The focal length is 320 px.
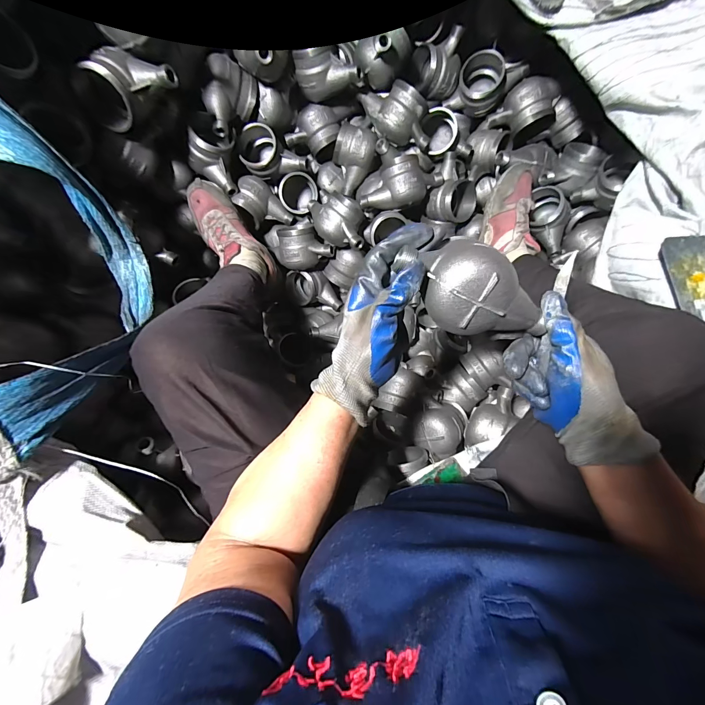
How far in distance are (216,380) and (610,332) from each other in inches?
17.28

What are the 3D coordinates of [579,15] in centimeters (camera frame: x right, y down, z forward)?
(31.2, -46.4, 44.5)

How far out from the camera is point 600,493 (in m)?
0.287

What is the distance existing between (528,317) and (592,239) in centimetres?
44.0

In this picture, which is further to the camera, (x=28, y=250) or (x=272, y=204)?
(x=272, y=204)

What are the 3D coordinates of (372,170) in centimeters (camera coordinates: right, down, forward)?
(4.2, -37.2, 66.1)

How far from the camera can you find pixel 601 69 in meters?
0.444

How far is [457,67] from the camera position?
0.599 meters

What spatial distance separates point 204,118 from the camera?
560 mm

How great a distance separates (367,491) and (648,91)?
0.612 m

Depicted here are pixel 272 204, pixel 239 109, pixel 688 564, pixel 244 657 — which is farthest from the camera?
pixel 272 204

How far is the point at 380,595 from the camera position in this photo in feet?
0.584

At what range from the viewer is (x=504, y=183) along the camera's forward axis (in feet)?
1.981

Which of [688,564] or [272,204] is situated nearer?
[688,564]

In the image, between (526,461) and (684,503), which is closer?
(684,503)

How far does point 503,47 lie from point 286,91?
1.378 feet

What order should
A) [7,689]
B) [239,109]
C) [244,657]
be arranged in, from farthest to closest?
1. [239,109]
2. [7,689]
3. [244,657]

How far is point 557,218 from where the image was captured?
2.073 ft

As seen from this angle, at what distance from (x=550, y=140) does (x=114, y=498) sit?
965mm

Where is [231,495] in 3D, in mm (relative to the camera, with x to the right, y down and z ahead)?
(-111, 131, 298)

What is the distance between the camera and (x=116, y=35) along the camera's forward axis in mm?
420

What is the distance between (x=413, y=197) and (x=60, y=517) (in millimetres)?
691

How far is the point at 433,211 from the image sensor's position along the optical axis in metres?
0.662
